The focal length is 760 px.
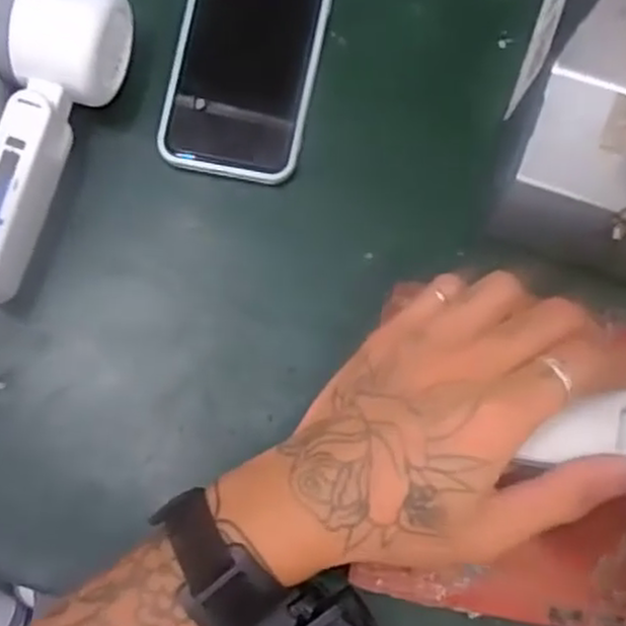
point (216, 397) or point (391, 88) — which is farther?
point (391, 88)

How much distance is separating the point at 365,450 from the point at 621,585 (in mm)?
137

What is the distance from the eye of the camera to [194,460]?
374 mm

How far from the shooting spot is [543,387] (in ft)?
0.97

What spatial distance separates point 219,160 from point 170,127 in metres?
0.03

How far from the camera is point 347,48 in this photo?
42.0 cm

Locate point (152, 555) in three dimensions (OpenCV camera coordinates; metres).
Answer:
(-0.066, 0.101, 0.305)

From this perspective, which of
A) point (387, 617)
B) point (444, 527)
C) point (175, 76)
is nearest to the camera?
point (444, 527)

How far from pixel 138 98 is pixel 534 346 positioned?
0.24 m

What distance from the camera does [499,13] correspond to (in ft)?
1.40

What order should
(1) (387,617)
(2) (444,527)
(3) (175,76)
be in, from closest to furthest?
(2) (444,527) < (1) (387,617) < (3) (175,76)

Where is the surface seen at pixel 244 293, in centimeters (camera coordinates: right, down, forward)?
(-3.5, -1.0, 38.8)

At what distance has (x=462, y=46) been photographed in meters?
0.43

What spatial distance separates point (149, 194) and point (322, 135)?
97 millimetres

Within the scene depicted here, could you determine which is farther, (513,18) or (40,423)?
(513,18)

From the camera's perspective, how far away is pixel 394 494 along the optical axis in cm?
29.4

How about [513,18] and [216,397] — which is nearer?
[216,397]

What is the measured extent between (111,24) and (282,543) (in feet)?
0.85

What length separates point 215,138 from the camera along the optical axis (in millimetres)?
404

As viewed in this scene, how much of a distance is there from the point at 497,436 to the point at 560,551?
0.287 feet

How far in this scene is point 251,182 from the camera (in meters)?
0.40

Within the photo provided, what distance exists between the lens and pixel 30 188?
1.223ft

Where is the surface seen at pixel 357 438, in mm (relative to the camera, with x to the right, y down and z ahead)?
(18, 50, 304)
